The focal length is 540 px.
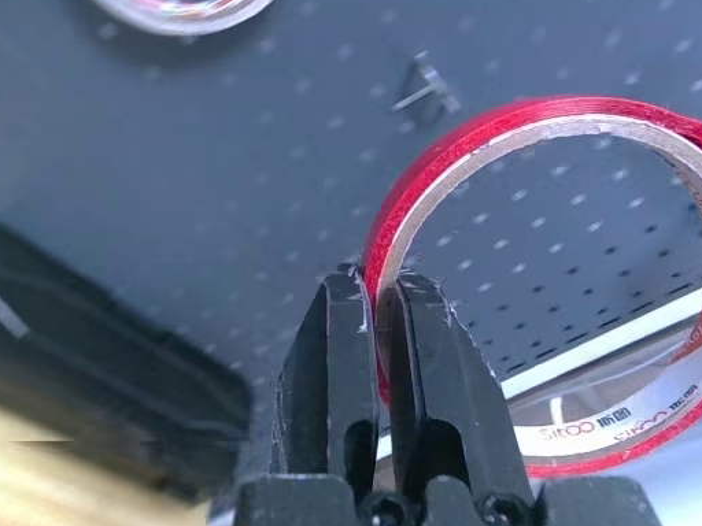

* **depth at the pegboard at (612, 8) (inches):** 9.9
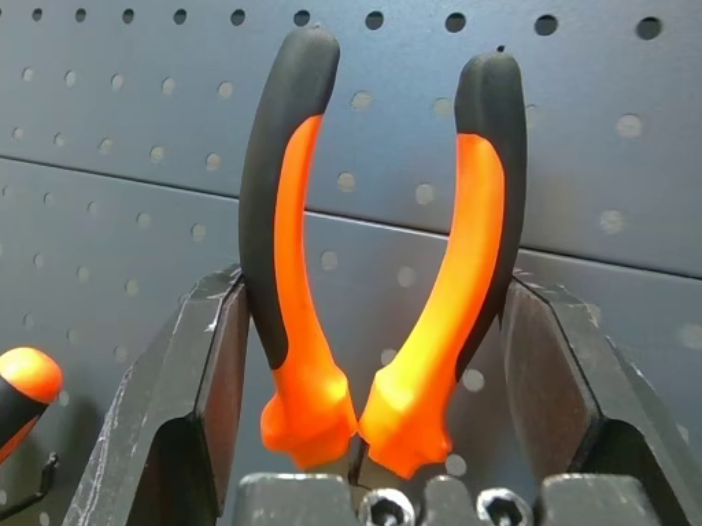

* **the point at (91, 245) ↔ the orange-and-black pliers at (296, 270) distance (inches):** 5.3
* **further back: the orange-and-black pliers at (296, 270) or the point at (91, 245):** point at (91, 245)
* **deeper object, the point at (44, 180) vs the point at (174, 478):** point at (44, 180)
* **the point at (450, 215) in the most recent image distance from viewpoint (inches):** 6.4
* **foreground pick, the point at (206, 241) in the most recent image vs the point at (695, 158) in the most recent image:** point at (695, 158) in the most recent image
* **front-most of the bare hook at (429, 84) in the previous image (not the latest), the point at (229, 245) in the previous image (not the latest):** bare hook at (429, 84) in the previous image (not the latest)
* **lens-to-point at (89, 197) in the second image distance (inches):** 8.6
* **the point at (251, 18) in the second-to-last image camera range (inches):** 9.3
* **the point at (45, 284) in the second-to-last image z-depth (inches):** 11.4
